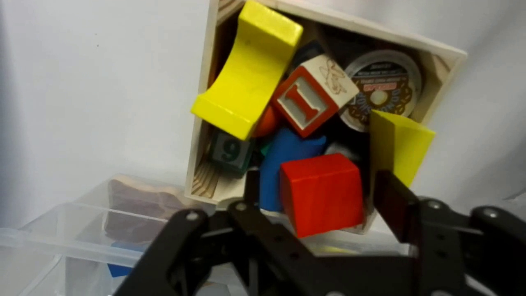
The width of the red-and-cream letter cube at <318, 89> is 4.0 cm.
Weighing the yellow arch-shaped block at <231, 104> against the blue block at <291, 148> for camera distance, the nearer is the yellow arch-shaped block.
The red block at <320, 183> measures 4.6 cm across.
